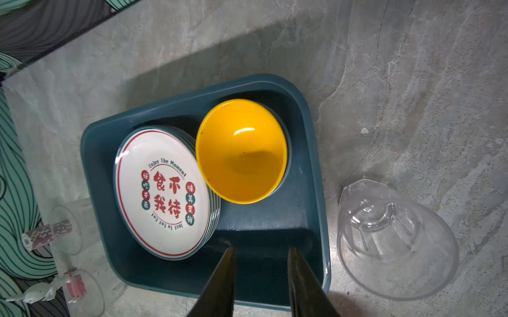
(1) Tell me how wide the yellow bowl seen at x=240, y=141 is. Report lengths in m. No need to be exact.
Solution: 0.11 meters
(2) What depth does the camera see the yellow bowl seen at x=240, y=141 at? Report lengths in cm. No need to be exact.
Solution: 23 centimeters
